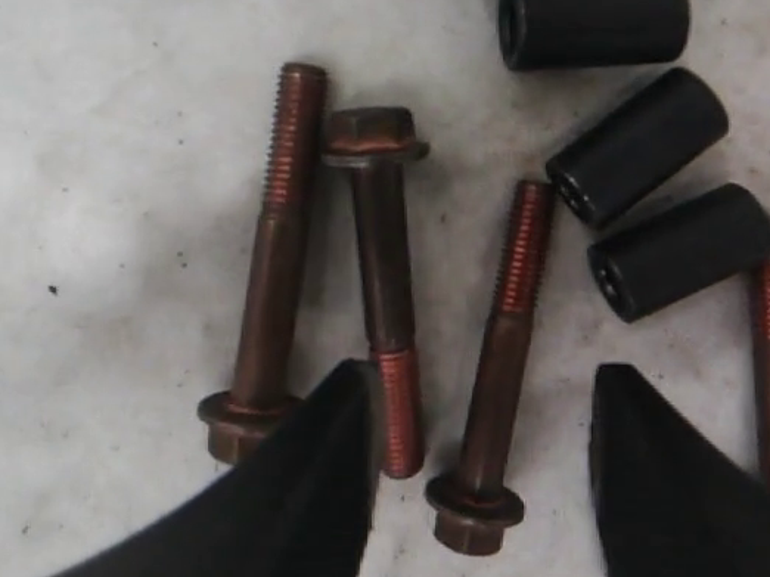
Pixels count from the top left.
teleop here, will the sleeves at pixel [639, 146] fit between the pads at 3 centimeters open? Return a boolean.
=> true
